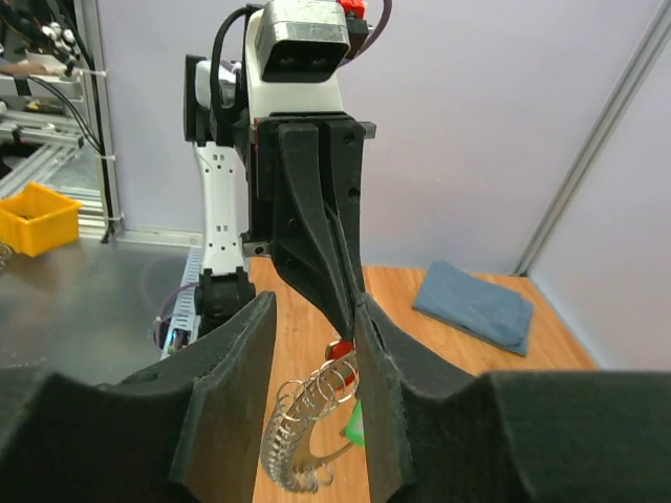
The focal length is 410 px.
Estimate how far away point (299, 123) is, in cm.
23.4
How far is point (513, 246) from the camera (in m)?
1.068
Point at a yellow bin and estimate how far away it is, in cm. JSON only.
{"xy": [38, 219], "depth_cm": 73.2}
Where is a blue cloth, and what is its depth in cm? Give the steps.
Pixel: (488, 311)
Endpoints: (424, 282), (529, 329)
Span in the image = √((529 - 424)² + (329 - 282)²) = 115 px
Real span ≈ 23.5 cm
Distance = focal length × real span / span in the image = 410 × 23.5 / 115 = 83.8 cm
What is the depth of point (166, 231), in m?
0.904
